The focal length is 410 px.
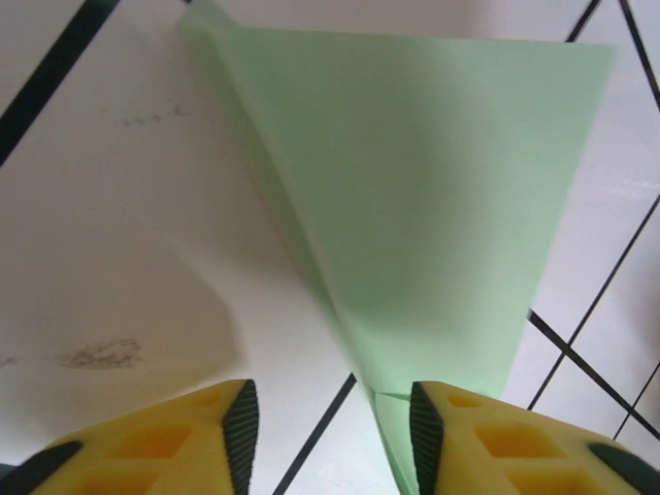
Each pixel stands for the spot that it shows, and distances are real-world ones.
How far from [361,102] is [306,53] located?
0.02 meters

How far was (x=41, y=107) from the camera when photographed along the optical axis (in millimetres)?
70

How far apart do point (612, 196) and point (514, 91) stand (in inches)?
2.99

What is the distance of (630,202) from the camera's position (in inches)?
6.73

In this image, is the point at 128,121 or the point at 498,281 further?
the point at 498,281

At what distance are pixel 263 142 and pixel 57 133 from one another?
39 mm

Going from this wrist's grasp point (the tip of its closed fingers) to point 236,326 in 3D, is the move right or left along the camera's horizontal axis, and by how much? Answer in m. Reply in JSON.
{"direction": "left", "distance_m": 0.024}

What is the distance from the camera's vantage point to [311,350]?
4.40 inches

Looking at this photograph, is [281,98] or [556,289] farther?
[556,289]

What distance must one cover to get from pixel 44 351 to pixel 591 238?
18.5 cm

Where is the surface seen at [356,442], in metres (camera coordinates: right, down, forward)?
(0.009, 0.062, 0.130)

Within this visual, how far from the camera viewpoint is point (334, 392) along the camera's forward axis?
0.12 meters

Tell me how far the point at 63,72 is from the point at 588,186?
6.57 inches

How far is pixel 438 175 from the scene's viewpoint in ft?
0.38

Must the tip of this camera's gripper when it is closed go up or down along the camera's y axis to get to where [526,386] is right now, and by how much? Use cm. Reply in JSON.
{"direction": "down", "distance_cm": 2.3}

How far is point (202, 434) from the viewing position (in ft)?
0.22

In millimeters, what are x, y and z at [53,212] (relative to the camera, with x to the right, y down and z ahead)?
(-51, -7, 75)

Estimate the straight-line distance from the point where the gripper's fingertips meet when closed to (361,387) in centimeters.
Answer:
3.3

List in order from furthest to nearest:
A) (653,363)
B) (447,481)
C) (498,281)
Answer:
(653,363) → (498,281) → (447,481)

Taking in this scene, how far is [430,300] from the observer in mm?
129

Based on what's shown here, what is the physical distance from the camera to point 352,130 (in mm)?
100

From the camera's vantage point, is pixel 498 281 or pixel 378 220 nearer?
pixel 378 220

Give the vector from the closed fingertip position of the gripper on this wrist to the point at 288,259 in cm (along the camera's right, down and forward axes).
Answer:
(-1.1, -3.2, 0.7)

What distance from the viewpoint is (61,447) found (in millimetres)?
64

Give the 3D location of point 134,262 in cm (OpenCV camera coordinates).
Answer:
(-4.0, 0.3, 8.4)

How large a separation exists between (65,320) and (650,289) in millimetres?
246

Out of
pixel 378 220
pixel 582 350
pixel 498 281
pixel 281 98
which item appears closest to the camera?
pixel 281 98
